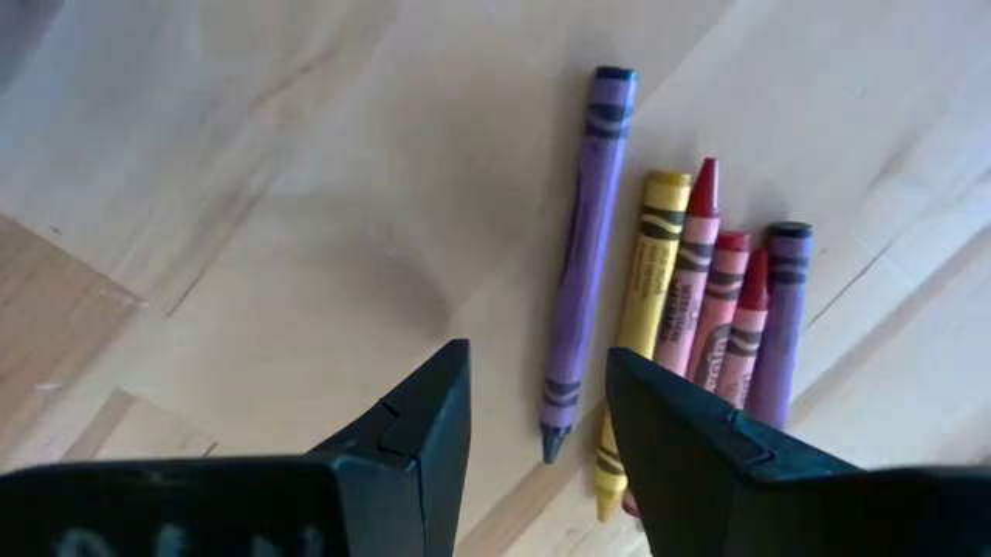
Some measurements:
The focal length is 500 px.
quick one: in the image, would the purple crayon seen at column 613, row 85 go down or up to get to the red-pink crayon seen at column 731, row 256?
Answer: Down.
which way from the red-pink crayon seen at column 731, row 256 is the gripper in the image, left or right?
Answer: Left.
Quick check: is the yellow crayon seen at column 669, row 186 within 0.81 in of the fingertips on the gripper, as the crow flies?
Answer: No.
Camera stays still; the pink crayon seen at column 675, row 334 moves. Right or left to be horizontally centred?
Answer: Left.
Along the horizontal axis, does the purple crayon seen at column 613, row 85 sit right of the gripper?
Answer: Yes.
